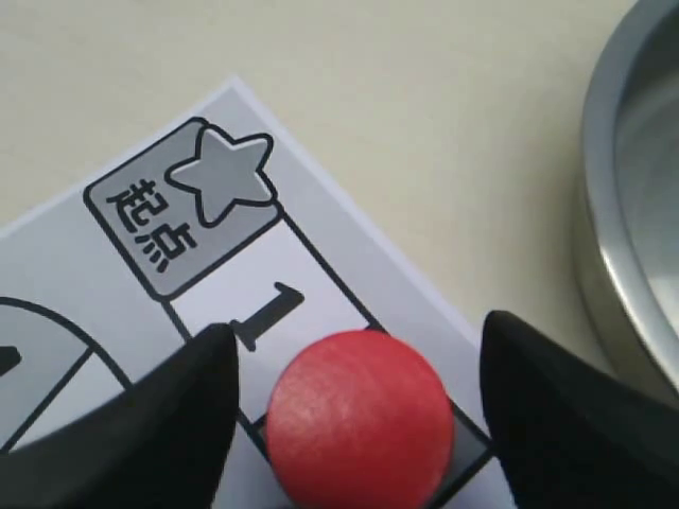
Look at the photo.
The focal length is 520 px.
Estimate depth: the point at (595, 203).
a) 63 millimeters b) 121 millimeters c) 17 millimeters d) 33 millimeters
b
the depth at the point at (176, 239)?
a) 172 millimeters b) 251 millimeters
a
Now determine: the point at (83, 399) or the point at (32, 156), which is farther from the camera?
a) the point at (83, 399) b) the point at (32, 156)
b
What is the distance between the point at (595, 203) and the point at (176, 239), measured point to point?
a) 123 millimeters b) 235 millimeters c) 448 millimeters
a
depth from camera for the point at (360, 168)
a) 179 millimeters b) 83 millimeters
a
How far off is the point at (410, 182) from whoever took this picture?
a) 175 millimeters b) 296 millimeters
a
Depth reading at the point at (243, 309)?
a) 334 millimeters b) 481 millimeters c) 161 millimeters d) 232 millimeters
c
